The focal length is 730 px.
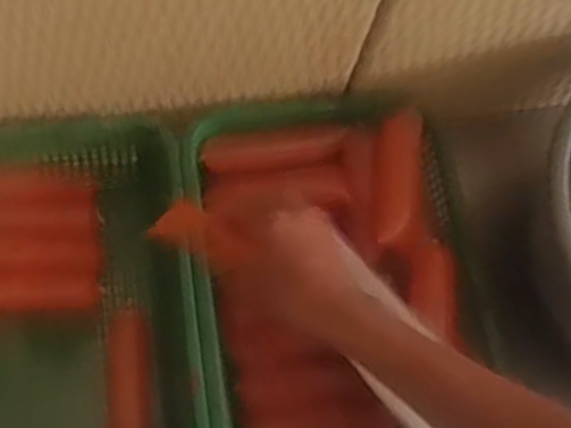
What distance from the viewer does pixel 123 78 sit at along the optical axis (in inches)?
27.43

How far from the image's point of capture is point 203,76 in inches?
28.00

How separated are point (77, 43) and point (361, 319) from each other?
0.340 meters

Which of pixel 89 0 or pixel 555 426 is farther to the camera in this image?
pixel 89 0

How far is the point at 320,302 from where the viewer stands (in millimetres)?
551

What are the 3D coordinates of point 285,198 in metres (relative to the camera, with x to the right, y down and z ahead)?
(-0.002, -0.013, 0.632)

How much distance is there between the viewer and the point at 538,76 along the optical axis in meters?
0.828

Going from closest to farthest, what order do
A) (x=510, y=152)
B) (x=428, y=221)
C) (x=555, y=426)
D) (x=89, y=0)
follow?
(x=555, y=426), (x=89, y=0), (x=428, y=221), (x=510, y=152)

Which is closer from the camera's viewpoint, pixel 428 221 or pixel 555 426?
pixel 555 426

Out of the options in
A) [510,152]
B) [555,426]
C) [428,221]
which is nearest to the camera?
[555,426]

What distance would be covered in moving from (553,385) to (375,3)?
1.534 feet

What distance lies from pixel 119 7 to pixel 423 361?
361mm

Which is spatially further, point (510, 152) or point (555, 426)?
point (510, 152)

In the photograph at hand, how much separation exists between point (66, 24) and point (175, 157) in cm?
17.3

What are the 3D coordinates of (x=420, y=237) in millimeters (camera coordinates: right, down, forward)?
(122, 22, 731)

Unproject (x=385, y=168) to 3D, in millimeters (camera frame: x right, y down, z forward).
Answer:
(93, -44, 753)

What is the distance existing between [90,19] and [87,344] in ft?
1.047

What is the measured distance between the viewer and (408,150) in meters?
0.756

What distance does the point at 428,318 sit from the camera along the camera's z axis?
68.9cm

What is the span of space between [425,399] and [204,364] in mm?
219

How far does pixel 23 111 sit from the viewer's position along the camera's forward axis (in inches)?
28.03

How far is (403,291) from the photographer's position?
71.6 cm

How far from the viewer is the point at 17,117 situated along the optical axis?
71.5 centimetres
